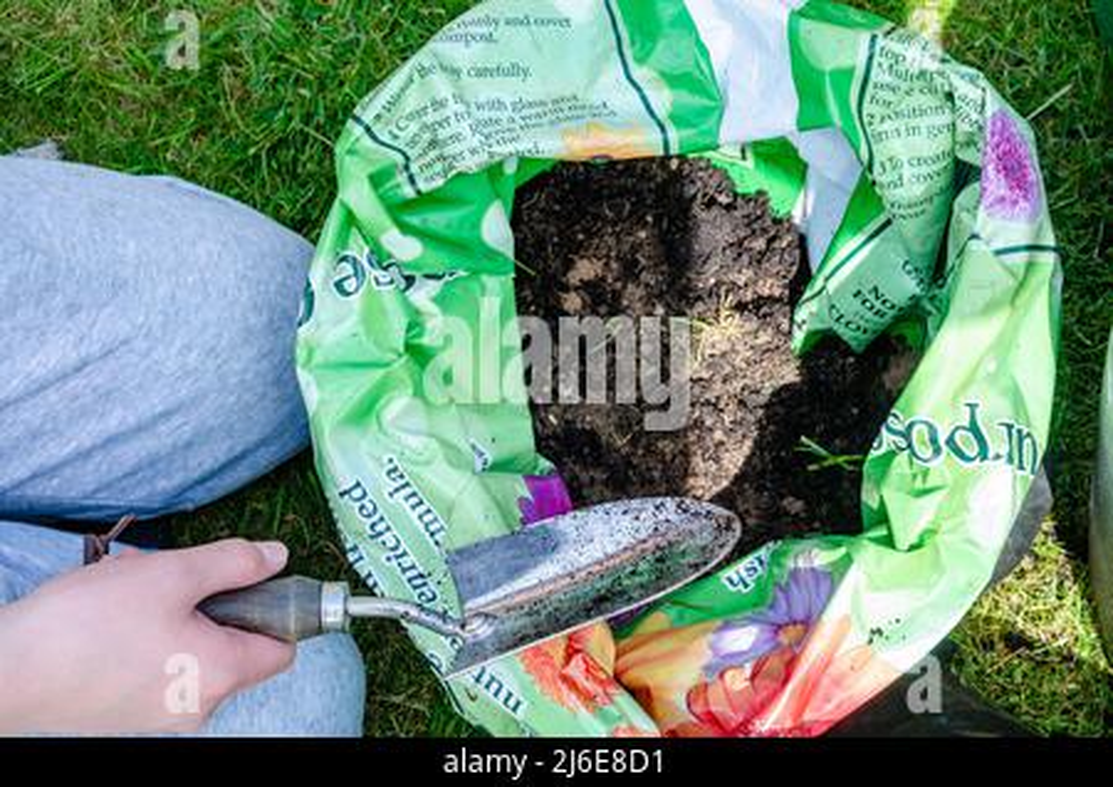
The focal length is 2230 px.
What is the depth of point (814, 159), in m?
1.30
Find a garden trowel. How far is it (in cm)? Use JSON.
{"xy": [518, 577], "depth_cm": 119.3}
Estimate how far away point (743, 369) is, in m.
1.31
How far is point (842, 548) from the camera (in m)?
1.22
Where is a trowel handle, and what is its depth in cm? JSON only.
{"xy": [315, 610], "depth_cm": 108.3}
